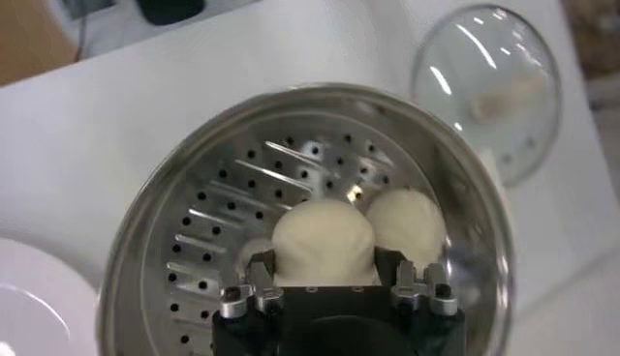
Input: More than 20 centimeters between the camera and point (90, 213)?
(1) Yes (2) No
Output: 1
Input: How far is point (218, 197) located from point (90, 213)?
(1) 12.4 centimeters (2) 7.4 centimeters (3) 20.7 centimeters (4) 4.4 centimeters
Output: 3
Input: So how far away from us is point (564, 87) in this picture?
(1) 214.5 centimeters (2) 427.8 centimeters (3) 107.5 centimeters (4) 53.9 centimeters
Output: 4
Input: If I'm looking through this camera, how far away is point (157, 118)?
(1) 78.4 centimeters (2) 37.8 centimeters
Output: 2
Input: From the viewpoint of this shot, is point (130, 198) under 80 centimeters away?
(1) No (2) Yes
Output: 2
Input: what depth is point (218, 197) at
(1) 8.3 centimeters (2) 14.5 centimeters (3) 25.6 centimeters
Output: 3
